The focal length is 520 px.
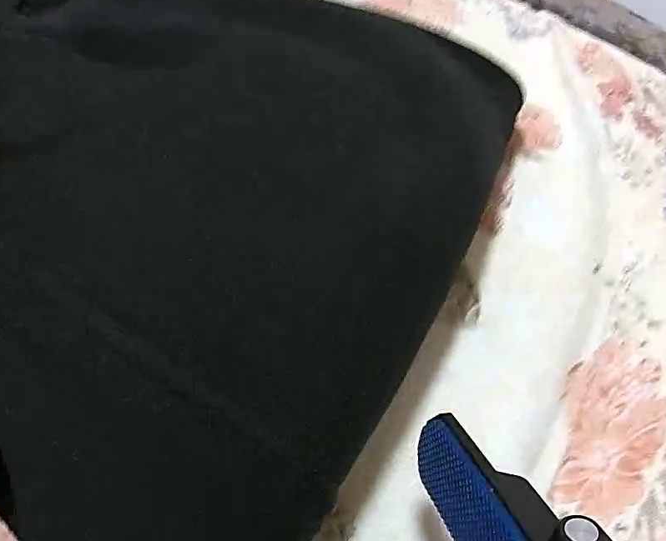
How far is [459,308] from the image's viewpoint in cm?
19.7

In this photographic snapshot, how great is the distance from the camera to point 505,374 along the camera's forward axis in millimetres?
176

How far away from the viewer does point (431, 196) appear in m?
0.171

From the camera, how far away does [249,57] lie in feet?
0.676

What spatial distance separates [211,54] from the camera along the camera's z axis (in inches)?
8.13

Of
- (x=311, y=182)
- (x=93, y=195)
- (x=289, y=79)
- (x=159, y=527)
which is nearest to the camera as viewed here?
(x=159, y=527)

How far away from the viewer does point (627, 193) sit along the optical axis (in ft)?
0.840

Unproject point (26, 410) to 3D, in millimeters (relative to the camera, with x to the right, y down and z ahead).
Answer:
(-65, 31, 93)

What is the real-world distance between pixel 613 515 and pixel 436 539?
0.225 ft

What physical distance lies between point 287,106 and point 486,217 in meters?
0.106

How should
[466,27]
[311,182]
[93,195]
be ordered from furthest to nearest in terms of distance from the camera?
[466,27], [311,182], [93,195]

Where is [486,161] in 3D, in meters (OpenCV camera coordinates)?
(0.061, -0.042, 0.193)

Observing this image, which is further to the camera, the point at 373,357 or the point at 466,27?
the point at 466,27

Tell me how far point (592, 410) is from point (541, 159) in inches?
5.67

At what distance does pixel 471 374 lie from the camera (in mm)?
177

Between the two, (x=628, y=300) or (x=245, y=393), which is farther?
(x=628, y=300)

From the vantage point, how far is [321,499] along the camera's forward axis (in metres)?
0.106

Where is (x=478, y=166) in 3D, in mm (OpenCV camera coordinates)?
(57, -39, 188)

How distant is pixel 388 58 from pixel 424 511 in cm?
17.5

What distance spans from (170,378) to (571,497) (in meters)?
0.138

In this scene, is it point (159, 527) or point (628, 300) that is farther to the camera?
point (628, 300)

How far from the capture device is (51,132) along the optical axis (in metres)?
0.150

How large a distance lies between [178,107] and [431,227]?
0.094m
